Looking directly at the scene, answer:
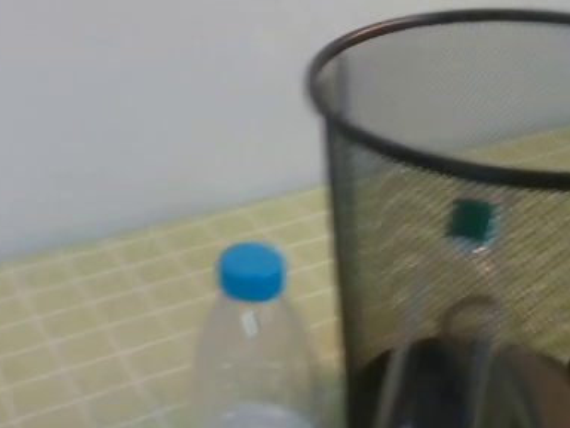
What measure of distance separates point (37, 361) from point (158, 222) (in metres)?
0.231

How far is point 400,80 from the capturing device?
1.981ft

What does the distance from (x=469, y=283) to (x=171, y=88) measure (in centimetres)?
45.3

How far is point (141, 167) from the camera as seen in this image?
861 mm

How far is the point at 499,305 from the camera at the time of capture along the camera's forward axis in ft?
1.506

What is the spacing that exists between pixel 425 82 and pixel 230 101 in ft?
0.964

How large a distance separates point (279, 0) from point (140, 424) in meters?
0.417

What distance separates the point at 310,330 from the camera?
2.418 ft

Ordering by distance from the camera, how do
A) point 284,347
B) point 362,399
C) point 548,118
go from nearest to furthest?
point 284,347
point 362,399
point 548,118

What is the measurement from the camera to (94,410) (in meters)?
0.656

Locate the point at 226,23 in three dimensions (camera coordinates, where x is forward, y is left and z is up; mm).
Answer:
(828, 54, 176)

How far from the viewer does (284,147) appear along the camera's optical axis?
927mm

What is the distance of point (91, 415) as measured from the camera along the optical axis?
0.651 meters

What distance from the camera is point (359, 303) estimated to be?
522mm

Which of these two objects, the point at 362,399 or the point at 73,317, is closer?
the point at 362,399

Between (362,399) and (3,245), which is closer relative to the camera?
(362,399)

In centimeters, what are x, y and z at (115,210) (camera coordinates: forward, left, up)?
(87.1, 16.7, 0.4)

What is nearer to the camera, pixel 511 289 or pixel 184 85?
pixel 511 289

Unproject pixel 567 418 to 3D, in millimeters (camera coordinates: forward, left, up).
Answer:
(91, -28, -20)

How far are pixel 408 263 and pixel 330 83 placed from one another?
12.1 cm

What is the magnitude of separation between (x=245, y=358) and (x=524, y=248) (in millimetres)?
140

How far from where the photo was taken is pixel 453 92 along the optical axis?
632 millimetres

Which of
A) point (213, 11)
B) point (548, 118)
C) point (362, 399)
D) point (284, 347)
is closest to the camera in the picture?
point (284, 347)
